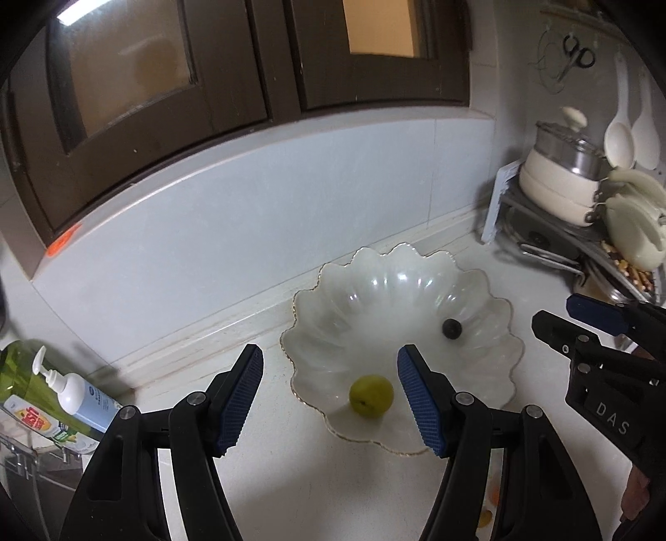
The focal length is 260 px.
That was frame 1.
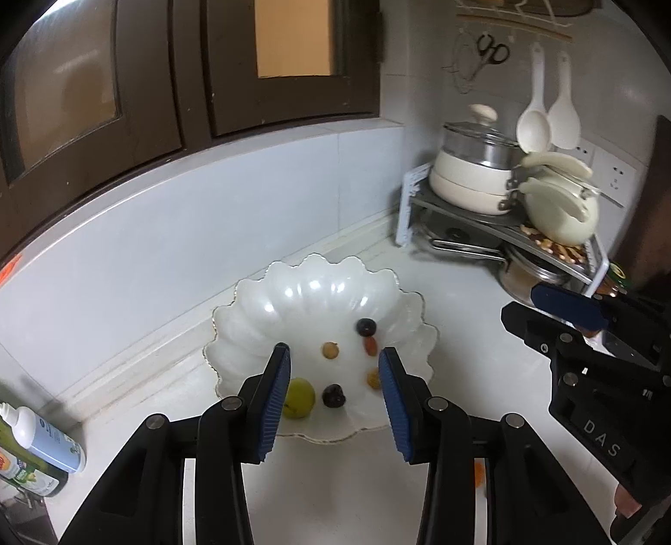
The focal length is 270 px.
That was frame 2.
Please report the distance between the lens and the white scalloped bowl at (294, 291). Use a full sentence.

The picture puts the white scalloped bowl at (294, 291) at a depth of 0.406 meters.

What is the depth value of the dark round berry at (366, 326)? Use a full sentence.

Along the camera's viewing axis, the dark round berry at (366, 326) is 0.359 meters out.

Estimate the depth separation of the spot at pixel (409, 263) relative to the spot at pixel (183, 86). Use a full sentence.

The difference in camera distance, the spot at pixel (409, 263) minus the spot at pixel (183, 86), is 0.281 meters.

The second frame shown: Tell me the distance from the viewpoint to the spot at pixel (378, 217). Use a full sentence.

Measured from the camera, the spot at pixel (378, 217) is 0.555 meters away.

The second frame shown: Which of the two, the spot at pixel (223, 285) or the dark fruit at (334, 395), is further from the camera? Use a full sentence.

Of the spot at pixel (223, 285) and the dark fruit at (334, 395), the more distant from the viewpoint is the spot at pixel (223, 285).

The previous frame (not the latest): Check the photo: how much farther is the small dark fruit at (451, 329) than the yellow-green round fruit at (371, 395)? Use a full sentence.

Relative to the yellow-green round fruit at (371, 395), the small dark fruit at (451, 329) is further back by 0.065 meters.

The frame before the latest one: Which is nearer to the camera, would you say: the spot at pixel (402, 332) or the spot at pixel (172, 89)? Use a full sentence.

Of the spot at pixel (172, 89) and the spot at pixel (402, 332), the one nearer the lens is the spot at pixel (172, 89).

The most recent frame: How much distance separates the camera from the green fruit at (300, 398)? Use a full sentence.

In camera coordinates, the green fruit at (300, 398) has a depth of 0.260 meters.

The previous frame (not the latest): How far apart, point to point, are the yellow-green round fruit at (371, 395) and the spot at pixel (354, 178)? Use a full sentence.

A straight line from the yellow-green round fruit at (371, 395) to the spot at pixel (354, 178) would be 0.252 meters long.

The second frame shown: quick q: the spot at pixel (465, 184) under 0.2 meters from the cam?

No.

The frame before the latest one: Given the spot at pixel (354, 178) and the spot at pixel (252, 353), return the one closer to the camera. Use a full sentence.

For the spot at pixel (354, 178) versus the spot at pixel (252, 353), closer to the camera is the spot at pixel (252, 353).

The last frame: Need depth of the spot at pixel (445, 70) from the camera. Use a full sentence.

The z-distance from the camera to the spot at pixel (445, 70) is 0.424 meters.

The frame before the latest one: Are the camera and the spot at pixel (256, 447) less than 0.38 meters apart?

Yes.

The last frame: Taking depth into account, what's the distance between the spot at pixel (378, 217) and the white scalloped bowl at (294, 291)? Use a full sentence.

The spot at pixel (378, 217) and the white scalloped bowl at (294, 291) sit about 0.259 meters from each other.

